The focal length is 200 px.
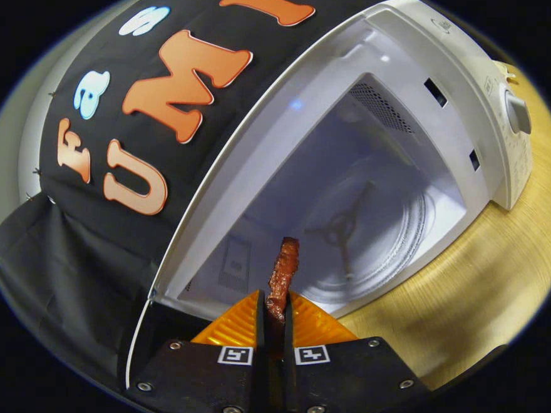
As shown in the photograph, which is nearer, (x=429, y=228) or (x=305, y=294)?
(x=429, y=228)

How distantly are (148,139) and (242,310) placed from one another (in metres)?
0.629

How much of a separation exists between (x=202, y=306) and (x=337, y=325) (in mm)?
153

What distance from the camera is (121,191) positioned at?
2.040ft

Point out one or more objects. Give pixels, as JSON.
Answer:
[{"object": "microwave", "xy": [448, 89]}, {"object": "glass turntable", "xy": [398, 239]}, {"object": "wooden table", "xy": [491, 276]}, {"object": "door", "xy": [141, 345]}, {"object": "food", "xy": [283, 275]}]

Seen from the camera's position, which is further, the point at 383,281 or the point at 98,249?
the point at 98,249

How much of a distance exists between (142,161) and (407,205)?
70.7cm

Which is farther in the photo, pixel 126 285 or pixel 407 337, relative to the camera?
pixel 126 285

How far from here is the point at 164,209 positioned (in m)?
0.683

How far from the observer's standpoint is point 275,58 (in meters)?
0.390

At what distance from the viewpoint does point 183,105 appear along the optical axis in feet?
1.501

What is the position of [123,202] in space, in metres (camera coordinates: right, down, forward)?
(-0.606, -0.022, 0.653)

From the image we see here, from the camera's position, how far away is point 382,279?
0.198 meters

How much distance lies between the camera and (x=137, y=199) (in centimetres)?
64.8

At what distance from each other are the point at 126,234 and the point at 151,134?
52.6 cm

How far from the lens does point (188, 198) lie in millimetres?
654

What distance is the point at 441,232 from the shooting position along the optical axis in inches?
6.43

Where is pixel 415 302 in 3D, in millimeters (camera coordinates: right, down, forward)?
(165, 128, 172)
